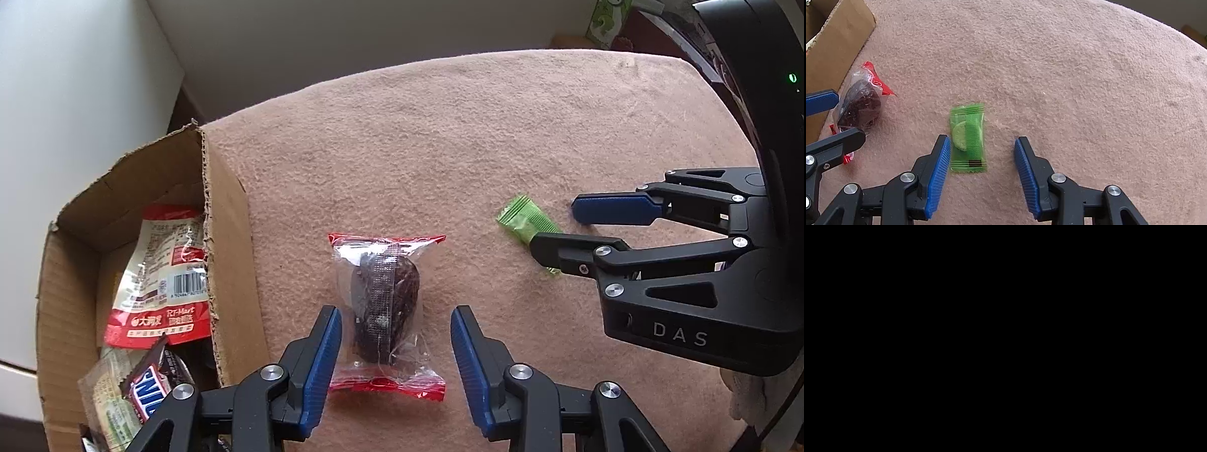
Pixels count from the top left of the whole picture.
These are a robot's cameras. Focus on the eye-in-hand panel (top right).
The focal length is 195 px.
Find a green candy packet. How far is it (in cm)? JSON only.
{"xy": [969, 135], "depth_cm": 12.9}
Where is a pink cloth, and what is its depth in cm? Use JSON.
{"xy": [1074, 57], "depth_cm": 14.0}
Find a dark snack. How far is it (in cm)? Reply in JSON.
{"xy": [862, 104], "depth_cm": 13.0}
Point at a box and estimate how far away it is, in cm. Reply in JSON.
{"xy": [832, 44], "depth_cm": 14.8}
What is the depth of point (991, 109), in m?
0.137
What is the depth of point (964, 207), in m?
0.112
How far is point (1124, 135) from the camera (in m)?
0.110
